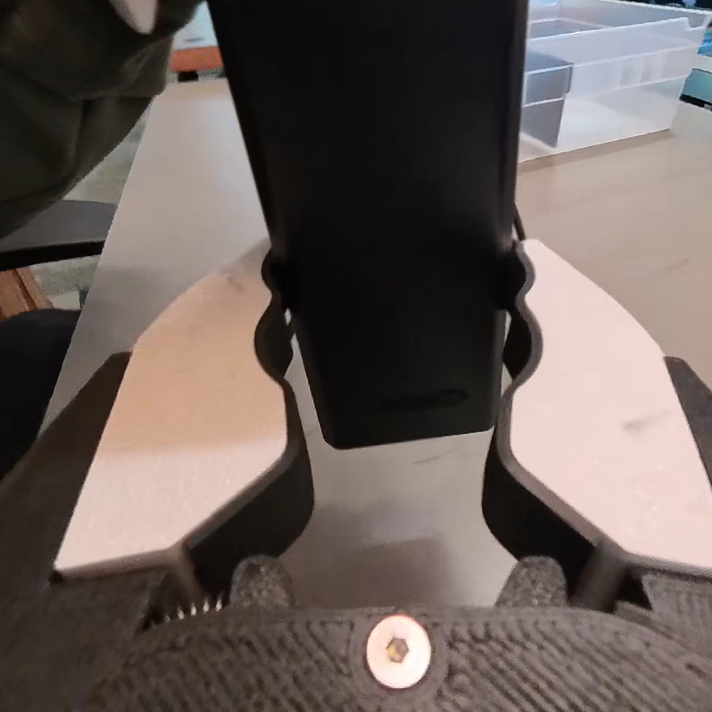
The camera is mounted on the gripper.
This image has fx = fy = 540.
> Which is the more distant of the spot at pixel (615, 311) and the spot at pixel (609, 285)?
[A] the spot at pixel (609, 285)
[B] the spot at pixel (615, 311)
A
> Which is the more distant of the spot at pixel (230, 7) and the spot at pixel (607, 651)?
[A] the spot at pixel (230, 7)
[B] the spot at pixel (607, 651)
A
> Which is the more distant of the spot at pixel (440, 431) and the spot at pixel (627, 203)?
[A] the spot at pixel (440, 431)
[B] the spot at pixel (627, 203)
B
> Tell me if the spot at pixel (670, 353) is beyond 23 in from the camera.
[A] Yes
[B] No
B
